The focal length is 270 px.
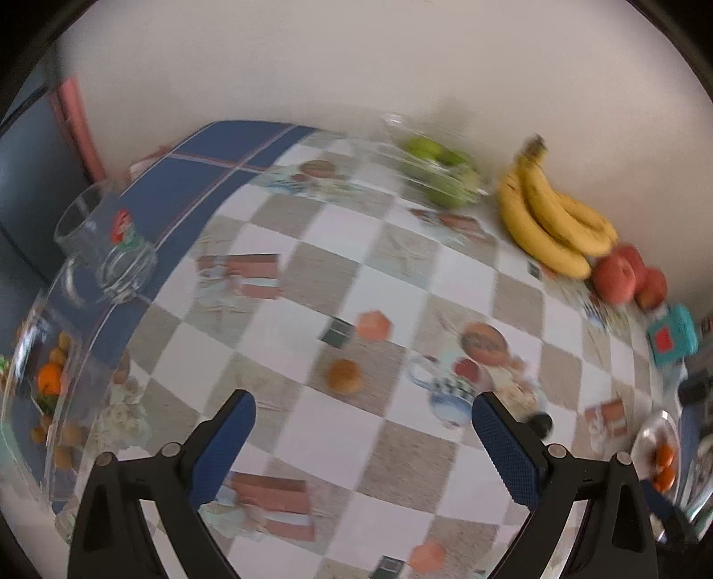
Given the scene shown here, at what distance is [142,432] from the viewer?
0.17 meters

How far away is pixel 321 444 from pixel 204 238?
0.24 m

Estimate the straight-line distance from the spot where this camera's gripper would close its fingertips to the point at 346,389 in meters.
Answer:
0.07

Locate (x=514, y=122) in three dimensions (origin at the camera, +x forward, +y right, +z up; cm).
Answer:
(27.7, 22.0, 27.5)

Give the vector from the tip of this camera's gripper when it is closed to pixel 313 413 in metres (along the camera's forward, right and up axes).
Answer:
(0.066, -0.036, -0.041)

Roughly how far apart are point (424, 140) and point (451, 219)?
0.14 meters

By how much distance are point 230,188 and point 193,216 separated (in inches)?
2.47

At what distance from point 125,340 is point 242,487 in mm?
186

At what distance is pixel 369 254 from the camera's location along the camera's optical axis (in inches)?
10.37

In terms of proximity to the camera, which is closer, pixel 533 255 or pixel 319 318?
pixel 319 318

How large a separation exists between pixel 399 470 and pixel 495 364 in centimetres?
12.7

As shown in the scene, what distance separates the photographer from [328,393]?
0.673ft

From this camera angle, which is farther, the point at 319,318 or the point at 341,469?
the point at 319,318

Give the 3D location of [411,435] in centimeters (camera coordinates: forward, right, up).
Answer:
(19.5, 3.9, -9.4)

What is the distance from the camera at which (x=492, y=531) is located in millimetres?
156

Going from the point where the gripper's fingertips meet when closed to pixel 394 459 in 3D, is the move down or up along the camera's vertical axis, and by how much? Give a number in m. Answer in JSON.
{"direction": "down", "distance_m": 0.076}

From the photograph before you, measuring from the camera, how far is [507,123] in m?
0.28

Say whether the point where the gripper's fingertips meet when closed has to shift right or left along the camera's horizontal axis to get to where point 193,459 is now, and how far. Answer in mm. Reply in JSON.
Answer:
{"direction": "left", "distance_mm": 48}

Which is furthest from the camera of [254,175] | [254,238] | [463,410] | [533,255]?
[254,175]

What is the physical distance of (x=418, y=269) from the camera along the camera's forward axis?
0.26 metres

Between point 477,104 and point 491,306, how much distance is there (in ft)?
0.97

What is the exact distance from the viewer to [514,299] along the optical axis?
258mm

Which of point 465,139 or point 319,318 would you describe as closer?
point 319,318

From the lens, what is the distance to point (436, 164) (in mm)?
323

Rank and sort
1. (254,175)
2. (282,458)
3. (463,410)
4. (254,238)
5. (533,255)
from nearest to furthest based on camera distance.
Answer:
(282,458) → (463,410) → (254,238) → (533,255) → (254,175)

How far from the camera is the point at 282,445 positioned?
182 millimetres

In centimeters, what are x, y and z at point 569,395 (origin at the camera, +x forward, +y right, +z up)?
(21.5, 21.6, -8.5)
